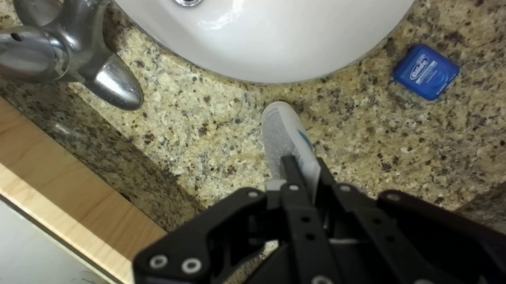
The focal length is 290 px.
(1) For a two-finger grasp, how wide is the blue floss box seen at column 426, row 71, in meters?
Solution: Somewhere near 0.050 meters.
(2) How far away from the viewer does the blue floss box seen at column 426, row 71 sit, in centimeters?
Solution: Approximately 28.4 centimeters.
